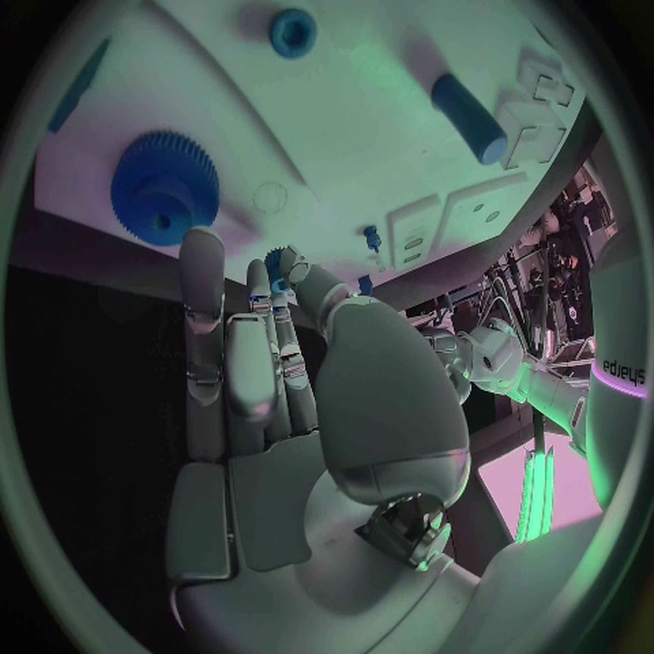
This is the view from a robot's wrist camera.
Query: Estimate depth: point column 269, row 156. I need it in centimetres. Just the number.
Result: 8.1
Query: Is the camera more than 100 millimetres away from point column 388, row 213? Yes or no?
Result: Yes.
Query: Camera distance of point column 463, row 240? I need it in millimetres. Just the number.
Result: 214
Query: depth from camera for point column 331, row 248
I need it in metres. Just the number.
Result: 0.181
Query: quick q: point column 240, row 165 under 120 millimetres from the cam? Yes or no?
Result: Yes.
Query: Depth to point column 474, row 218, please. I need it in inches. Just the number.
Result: 6.3
